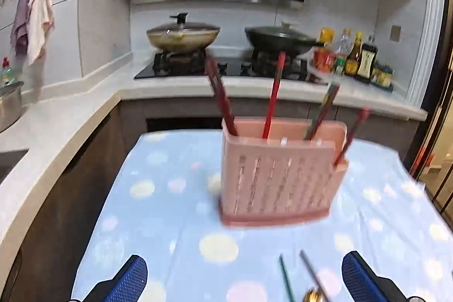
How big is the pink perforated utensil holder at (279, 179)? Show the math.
Real span ≈ 15.8 cm
Edges: (282, 224), (286, 119)
Span in pixels = √((286 - 282)² + (224 - 119)²) = 105 px
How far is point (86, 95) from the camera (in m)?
0.633
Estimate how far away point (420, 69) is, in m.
0.833
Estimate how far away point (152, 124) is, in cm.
79.7
